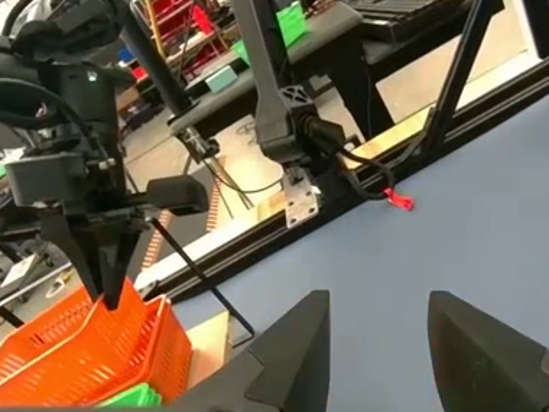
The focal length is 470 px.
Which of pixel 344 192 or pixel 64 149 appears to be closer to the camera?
pixel 64 149

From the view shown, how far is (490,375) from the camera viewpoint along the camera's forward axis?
6.7 centimetres

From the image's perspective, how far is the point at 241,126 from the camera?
102.8cm

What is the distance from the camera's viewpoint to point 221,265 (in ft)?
2.240

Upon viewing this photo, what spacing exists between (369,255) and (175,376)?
23.8cm

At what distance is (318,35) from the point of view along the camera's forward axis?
3.161 ft

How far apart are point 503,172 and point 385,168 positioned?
0.155 meters

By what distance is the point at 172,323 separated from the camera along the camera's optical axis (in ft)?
1.571

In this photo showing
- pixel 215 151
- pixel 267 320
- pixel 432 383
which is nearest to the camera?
pixel 432 383

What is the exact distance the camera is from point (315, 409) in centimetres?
7.8

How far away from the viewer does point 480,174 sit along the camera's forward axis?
51.8cm

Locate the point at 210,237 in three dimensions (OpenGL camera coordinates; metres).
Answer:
(-0.101, -0.053, -0.785)

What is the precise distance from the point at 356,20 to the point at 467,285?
2.282 ft

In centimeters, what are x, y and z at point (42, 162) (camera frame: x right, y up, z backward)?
(-15.8, 2.9, -34.8)

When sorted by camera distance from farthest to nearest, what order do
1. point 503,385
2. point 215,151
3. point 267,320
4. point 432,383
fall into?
point 215,151, point 267,320, point 432,383, point 503,385

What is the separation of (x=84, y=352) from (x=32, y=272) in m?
3.738

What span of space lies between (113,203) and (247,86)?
626 mm

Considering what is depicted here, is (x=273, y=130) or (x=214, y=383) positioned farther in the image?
(x=273, y=130)

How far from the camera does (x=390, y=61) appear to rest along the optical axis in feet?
3.102

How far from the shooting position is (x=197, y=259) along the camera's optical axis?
74.6cm

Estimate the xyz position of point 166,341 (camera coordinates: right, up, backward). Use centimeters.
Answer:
(-9.9, -12.8, -45.1)

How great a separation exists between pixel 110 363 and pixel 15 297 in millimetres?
3699

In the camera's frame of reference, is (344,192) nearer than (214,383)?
No
